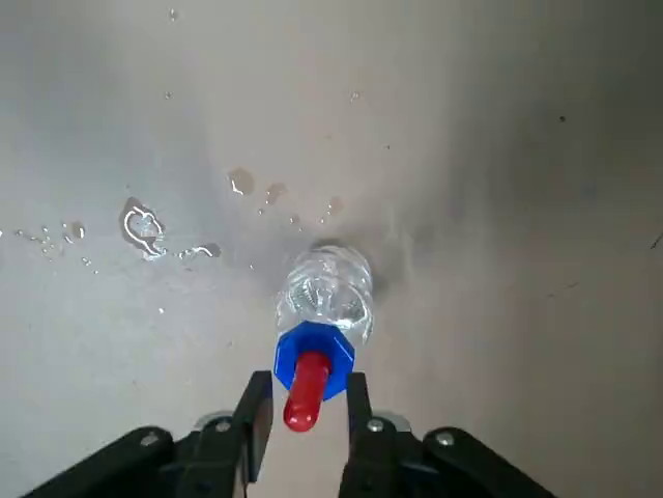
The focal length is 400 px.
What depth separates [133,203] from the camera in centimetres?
27.4

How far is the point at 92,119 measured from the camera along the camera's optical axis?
0.26 meters

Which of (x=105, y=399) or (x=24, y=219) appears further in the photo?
(x=105, y=399)

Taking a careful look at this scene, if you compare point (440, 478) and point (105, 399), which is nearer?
point (440, 478)

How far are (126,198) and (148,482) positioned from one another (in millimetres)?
222

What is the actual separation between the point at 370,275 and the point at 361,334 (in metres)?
0.06

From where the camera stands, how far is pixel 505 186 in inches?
9.84

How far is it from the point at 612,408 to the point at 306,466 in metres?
0.23

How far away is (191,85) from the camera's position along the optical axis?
0.819ft

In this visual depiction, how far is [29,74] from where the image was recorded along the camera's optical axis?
0.841 feet

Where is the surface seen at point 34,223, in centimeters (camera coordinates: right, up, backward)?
(-21.4, 1.9, -28.5)

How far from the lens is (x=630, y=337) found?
0.887ft

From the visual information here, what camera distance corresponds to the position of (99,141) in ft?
0.87

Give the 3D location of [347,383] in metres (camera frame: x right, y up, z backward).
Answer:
(0.005, -0.045, -0.136)

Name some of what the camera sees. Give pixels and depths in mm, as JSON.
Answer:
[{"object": "blue collar", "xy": [338, 350], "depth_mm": 173}, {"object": "dropper bottle", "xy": [326, 291], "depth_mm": 211}]

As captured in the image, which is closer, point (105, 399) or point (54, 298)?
point (54, 298)

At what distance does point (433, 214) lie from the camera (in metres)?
0.26

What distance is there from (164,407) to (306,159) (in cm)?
22.7
